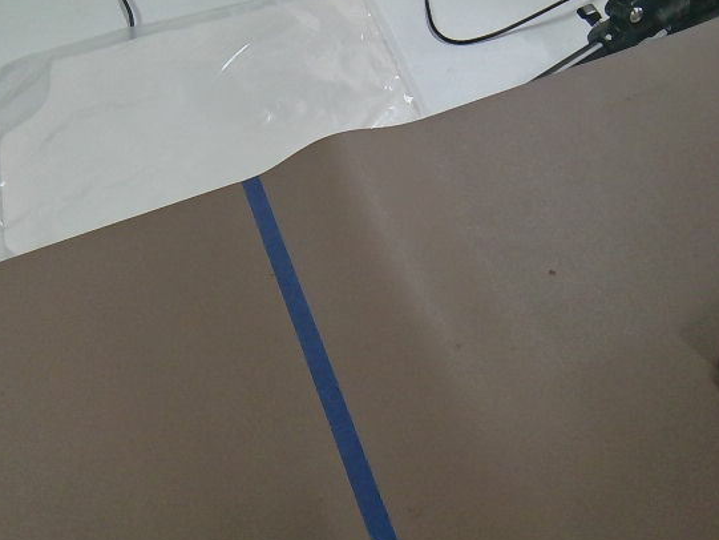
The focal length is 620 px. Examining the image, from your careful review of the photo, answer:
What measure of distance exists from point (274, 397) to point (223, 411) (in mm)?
24

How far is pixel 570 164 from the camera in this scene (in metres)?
0.332

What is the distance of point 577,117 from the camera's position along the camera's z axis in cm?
34.7

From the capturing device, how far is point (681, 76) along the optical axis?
0.356 metres

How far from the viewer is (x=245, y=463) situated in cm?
26.7

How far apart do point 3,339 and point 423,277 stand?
0.209m

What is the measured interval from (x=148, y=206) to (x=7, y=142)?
0.481 ft

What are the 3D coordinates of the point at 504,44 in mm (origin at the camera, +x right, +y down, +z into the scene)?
(124, -193, 532)

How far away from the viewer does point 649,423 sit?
261 millimetres

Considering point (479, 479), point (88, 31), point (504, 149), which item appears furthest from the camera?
point (88, 31)

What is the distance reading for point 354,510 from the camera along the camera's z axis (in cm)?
25.3

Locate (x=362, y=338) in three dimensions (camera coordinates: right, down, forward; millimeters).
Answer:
(1, 32, 291)

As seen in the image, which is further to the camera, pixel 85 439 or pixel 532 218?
pixel 532 218

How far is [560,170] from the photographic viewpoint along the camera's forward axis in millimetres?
330

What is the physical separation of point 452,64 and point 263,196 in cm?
26.3

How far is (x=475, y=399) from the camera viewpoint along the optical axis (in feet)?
0.892

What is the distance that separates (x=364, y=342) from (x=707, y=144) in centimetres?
21.6

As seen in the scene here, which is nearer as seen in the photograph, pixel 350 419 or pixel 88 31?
pixel 350 419

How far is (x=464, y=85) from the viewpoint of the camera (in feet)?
1.674

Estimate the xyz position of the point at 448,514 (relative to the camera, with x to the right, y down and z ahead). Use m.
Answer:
(0.036, 0.100, 0.249)

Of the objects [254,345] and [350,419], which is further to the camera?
[254,345]

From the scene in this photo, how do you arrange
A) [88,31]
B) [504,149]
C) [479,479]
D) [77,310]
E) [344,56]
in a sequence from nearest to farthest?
[479,479]
[77,310]
[504,149]
[344,56]
[88,31]

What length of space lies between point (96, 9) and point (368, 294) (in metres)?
0.459
